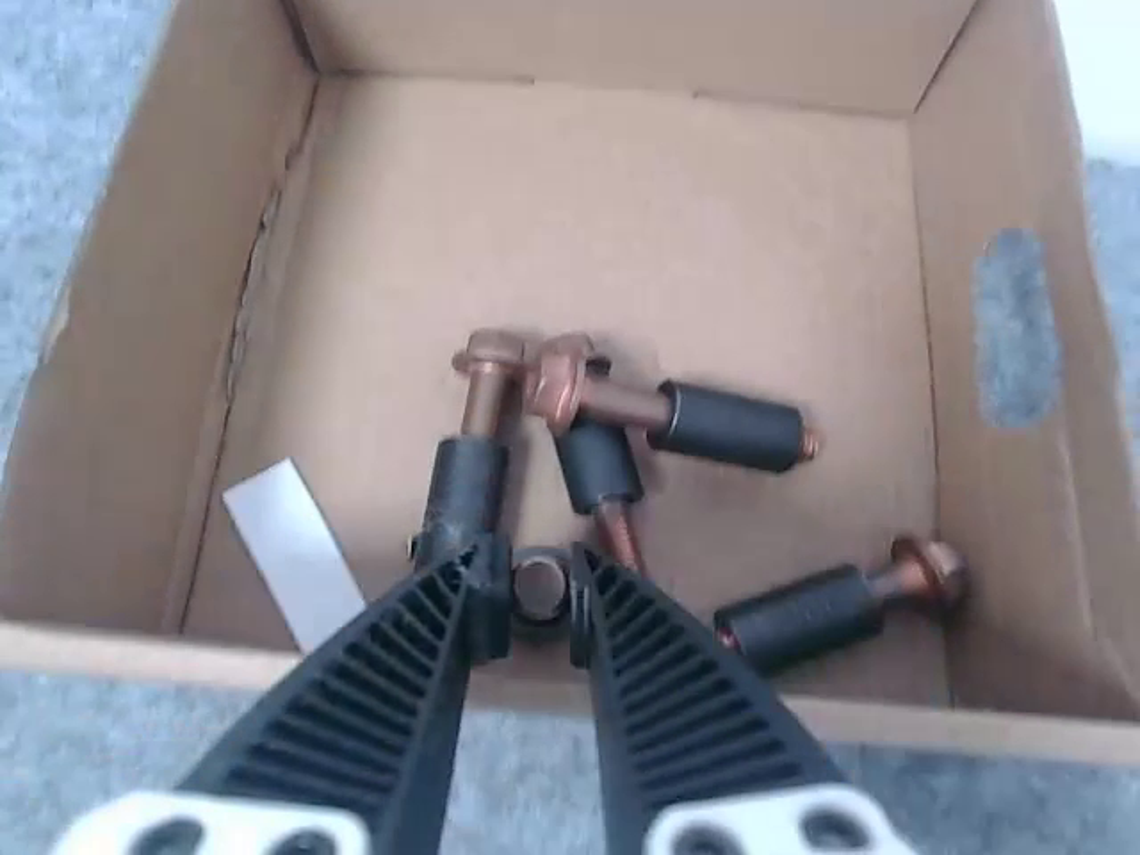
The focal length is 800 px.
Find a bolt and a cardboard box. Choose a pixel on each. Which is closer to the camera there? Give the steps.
Bolt: pixel (492, 360), depth ≈ 20.1 cm
Cardboard box: pixel (754, 191), depth ≈ 23.9 cm
Compare the depths: 20.1 < 23.9
Closer: bolt
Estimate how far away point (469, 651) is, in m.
0.120
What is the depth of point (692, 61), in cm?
23.9
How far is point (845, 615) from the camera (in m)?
0.184
